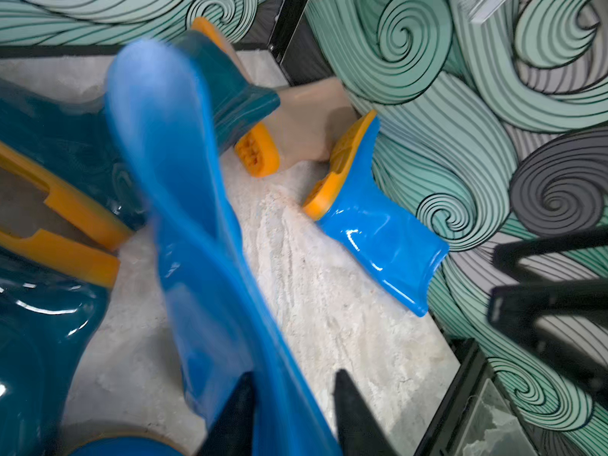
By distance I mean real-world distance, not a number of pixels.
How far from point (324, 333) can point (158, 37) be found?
1.762 ft

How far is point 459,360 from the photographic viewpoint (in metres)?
0.51

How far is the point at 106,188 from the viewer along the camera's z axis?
25.1 cm

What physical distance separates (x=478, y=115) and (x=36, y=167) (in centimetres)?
55.5

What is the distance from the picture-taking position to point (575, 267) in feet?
1.29

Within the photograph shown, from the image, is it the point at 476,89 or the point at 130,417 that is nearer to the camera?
the point at 130,417

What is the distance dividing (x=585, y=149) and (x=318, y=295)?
39.3cm

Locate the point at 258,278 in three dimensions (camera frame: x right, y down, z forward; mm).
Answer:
(-66, 68, 363)

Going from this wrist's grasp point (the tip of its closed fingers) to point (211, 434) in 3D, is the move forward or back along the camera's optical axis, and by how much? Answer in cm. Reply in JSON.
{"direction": "back", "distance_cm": 3.1}

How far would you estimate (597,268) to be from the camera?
0.38 metres

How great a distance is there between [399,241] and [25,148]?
504 mm

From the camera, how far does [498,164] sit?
41.2 cm

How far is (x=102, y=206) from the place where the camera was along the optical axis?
246mm

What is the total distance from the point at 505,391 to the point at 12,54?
974 millimetres

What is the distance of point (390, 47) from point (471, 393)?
0.60m

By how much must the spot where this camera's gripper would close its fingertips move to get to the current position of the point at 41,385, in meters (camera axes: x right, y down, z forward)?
(-0.209, 0.067, 0.101)

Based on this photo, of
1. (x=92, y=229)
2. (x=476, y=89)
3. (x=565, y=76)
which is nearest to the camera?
(x=92, y=229)

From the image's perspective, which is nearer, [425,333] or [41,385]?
[41,385]

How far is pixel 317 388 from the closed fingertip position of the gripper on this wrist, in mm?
301

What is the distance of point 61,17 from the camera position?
0.34 meters

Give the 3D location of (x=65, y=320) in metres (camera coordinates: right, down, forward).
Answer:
(-0.208, 0.076, 0.214)

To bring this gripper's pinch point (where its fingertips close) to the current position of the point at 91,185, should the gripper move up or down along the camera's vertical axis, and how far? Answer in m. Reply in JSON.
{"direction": "up", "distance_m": 0.092}

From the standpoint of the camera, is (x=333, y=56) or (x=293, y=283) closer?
(x=293, y=283)

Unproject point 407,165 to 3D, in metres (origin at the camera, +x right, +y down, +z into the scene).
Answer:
(0.203, -0.115, 0.515)

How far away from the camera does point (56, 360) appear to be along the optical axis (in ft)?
0.68

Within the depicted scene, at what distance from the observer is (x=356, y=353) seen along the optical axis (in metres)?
0.40

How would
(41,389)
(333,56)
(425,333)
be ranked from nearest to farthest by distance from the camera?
(41,389), (425,333), (333,56)
